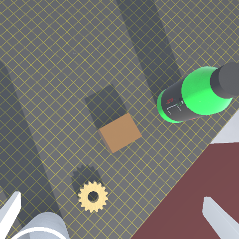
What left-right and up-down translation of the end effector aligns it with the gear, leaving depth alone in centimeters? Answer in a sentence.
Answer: Move 0.8 cm to the left and 9.3 cm down.
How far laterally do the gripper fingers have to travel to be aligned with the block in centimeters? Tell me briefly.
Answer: Probably 2.1 cm to the right.
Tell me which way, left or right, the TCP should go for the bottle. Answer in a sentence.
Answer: It's right for the bottle.
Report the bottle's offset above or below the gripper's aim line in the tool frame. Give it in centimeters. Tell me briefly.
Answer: Approximately 4.4 cm up.
